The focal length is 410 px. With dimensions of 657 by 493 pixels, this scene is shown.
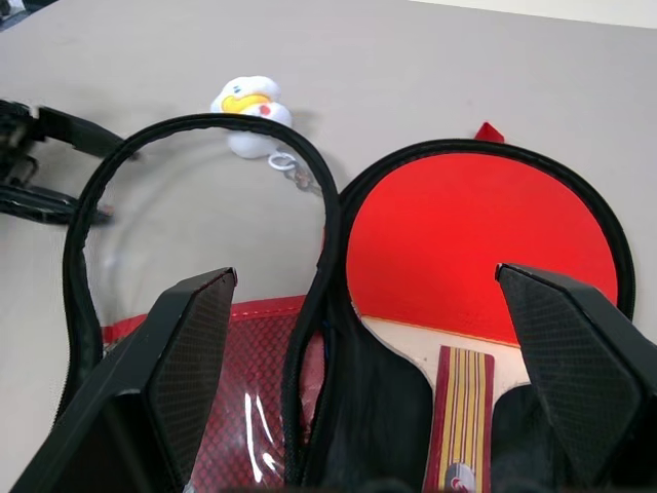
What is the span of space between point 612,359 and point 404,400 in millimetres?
134

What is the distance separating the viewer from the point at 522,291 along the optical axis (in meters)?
0.094

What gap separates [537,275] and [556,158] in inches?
10.44

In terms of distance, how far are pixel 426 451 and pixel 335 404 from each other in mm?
44

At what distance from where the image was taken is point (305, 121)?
33.6 centimetres

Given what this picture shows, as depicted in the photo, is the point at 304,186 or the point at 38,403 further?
the point at 304,186

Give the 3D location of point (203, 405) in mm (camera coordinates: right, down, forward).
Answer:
(-23, 31, 79)

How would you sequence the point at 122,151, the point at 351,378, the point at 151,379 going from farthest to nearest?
1. the point at 122,151
2. the point at 351,378
3. the point at 151,379

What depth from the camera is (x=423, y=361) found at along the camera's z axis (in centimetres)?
19.6

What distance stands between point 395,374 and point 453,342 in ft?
0.109

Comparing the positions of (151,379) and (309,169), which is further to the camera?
(309,169)

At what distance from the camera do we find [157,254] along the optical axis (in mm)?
258

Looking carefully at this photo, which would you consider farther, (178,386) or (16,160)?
(16,160)

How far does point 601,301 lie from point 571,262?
0.577 ft

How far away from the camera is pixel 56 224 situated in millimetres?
262

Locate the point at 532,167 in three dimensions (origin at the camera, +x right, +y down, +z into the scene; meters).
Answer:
(0.141, -0.053, 0.270)

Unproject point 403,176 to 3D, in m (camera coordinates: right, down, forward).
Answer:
(0.054, -0.047, 0.268)

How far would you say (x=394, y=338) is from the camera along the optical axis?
20.4 cm

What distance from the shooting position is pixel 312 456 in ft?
0.570

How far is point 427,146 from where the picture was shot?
0.282 m

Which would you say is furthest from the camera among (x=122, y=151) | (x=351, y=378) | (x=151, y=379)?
(x=122, y=151)

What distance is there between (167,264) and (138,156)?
0.107 meters

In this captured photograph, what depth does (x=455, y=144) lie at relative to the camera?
0.928ft
